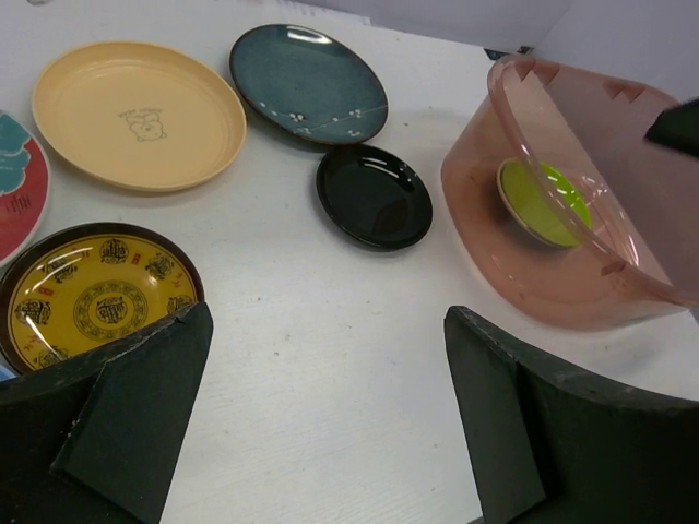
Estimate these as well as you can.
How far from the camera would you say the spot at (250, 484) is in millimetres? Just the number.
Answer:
335
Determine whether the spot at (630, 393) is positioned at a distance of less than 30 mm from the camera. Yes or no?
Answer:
no
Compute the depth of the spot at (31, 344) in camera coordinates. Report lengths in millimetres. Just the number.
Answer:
320
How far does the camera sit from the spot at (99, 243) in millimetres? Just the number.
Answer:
371
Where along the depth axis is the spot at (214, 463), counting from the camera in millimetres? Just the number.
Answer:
333
